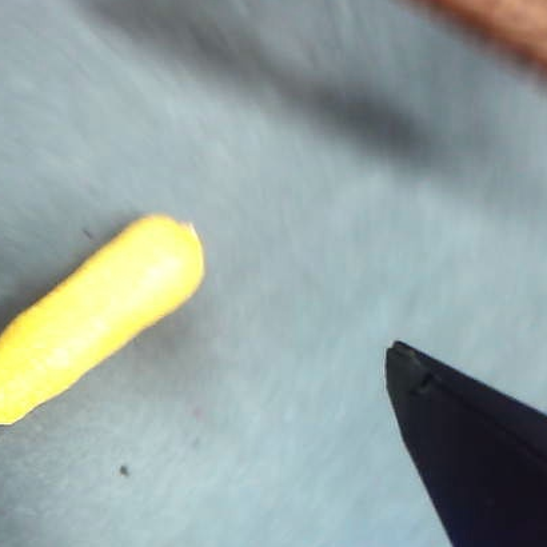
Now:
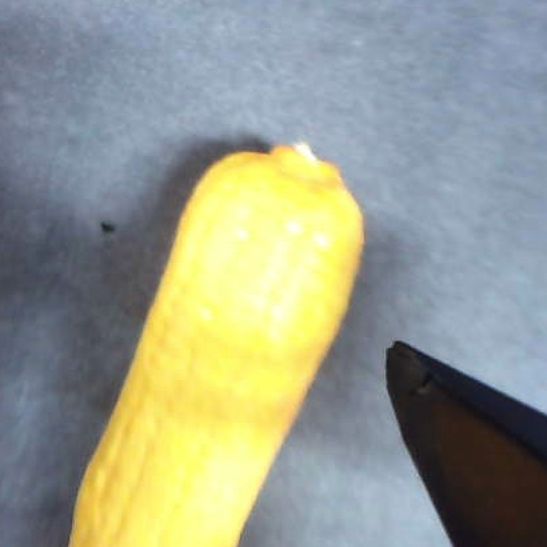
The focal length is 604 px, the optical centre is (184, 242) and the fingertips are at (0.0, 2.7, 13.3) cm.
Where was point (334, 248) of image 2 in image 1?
[194, 259]
